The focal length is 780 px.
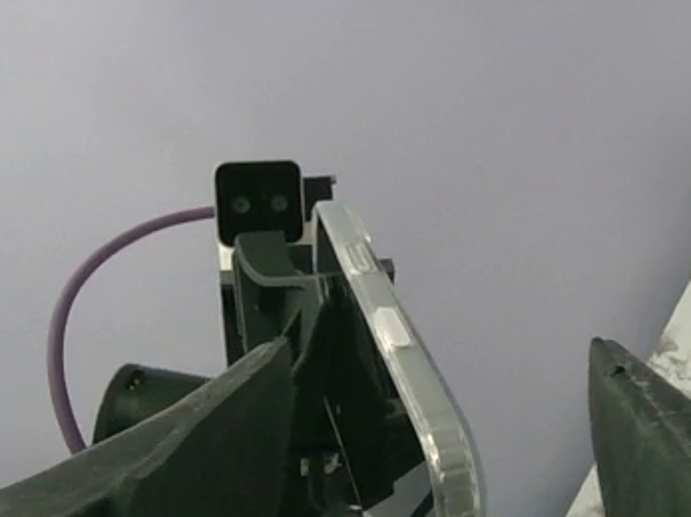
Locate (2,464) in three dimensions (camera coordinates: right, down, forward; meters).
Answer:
(-0.299, 0.183, 0.741)

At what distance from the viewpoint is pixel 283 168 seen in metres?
0.39

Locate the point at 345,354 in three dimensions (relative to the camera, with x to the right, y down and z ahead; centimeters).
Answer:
(0.1, 3.1, 25.2)

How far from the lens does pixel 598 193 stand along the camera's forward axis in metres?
0.80

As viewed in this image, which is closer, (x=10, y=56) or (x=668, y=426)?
(x=668, y=426)

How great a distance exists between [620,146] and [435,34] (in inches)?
8.95

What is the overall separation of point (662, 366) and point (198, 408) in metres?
0.71

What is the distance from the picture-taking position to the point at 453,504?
0.15m

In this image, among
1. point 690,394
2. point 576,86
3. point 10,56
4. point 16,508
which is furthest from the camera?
point 576,86

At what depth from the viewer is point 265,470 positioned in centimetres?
10.5

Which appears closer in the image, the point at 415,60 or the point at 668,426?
the point at 668,426

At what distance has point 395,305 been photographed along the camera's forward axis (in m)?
0.19

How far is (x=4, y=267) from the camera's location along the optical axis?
739 mm

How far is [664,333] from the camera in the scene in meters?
0.76

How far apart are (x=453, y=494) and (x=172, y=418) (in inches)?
2.58

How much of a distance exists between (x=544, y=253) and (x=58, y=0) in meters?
0.51

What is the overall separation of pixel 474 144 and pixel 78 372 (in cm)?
43.0

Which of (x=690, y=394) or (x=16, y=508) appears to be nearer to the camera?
(x=16, y=508)

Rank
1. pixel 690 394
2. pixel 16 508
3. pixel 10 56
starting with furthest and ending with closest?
pixel 10 56 > pixel 690 394 > pixel 16 508

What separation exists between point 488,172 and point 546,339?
0.18m

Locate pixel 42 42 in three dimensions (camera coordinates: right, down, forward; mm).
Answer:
(-265, -192, 739)

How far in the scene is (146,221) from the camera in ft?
2.45

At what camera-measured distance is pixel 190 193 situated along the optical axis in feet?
2.47
